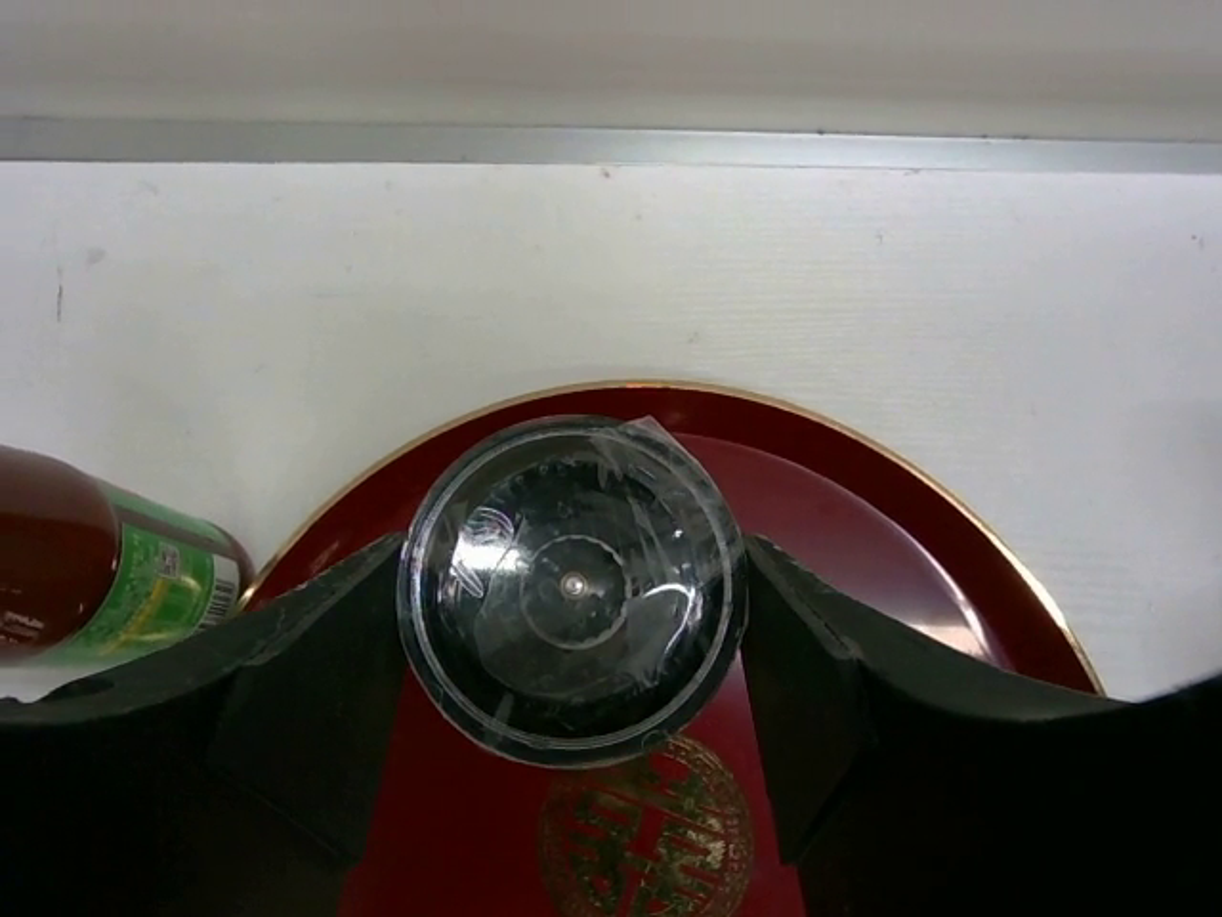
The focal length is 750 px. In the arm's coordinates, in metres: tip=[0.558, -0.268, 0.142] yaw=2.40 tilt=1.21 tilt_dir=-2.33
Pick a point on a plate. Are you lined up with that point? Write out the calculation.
Plate: pixel (478, 831)
Spot straight below the gripper: (573, 552)
Error right in the image ≈ -0.029 m
Error up in the image ≈ -0.067 m
Image right, in the arm's axes = (cos(yaw), sin(yaw)) = (cos(2.40), sin(2.40)) = (-0.737, 0.675)
Image up, in the arm's axes = (-sin(yaw), cos(yaw)) = (-0.675, -0.737)
Move = error right × image right + error up × image up = -0.029 × (-0.737, 0.675) + (-0.067) × (-0.675, -0.737) = (0.067, 0.030) m
Goal = tip + move = (0.558, -0.268) + (0.067, 0.030) = (0.625, -0.238) m
Distance to move = √(0.067² + 0.030²) = 0.073 m
Lined up (within 0.02 m)? 0.073 ≥ 0.02, so no
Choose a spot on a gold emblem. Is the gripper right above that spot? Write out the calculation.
Gold emblem: pixel (646, 835)
Spot straight below the gripper: (573, 552)
Error right in the image ≈ 0.026 m
Error up in the image ≈ -0.068 m
Image right, in the arm's axes = (cos(yaw), sin(yaw)) = (cos(2.40), sin(2.40)) = (-0.737, 0.675)
Image up, in the arm's axes = (-sin(yaw), cos(yaw)) = (-0.675, -0.737)
Move = error right × image right + error up × image up = 0.026 × (-0.737, 0.675) + (-0.068) × (-0.675, -0.737) = (0.027, 0.068) m
Goal = tip + move = (0.558, -0.268) + (0.027, 0.068) = (0.585, -0.200) m
Distance to move = √(0.027² + 0.068²) = 0.073 m
Lined up (within 0.02 m)? 0.073 ≥ 0.02, so no
